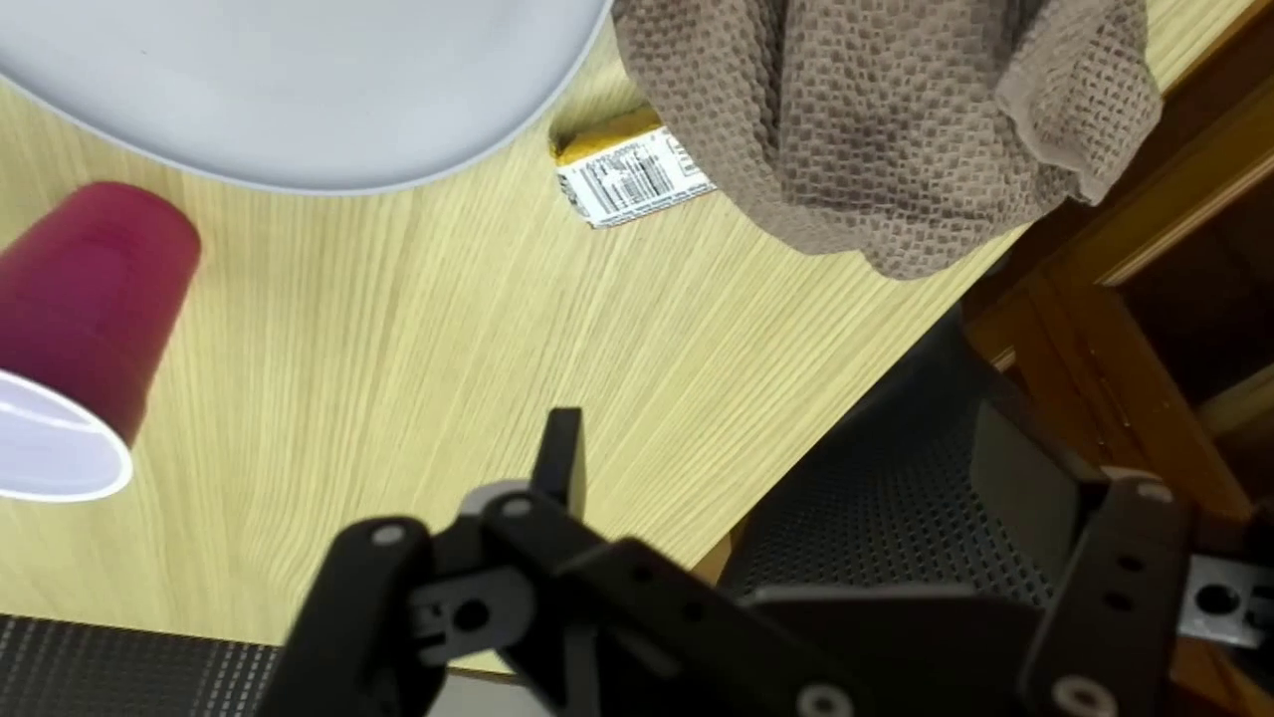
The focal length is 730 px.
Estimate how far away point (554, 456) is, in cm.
13.3
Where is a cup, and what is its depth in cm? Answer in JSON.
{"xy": [96, 290], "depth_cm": 28.6}
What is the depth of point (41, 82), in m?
0.275
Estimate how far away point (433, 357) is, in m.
0.417
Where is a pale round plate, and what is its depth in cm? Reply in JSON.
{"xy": [298, 79], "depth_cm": 28.7}
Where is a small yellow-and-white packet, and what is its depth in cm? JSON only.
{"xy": [638, 175], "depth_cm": 29.4}
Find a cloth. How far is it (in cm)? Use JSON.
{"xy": [887, 129], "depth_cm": 22.4}
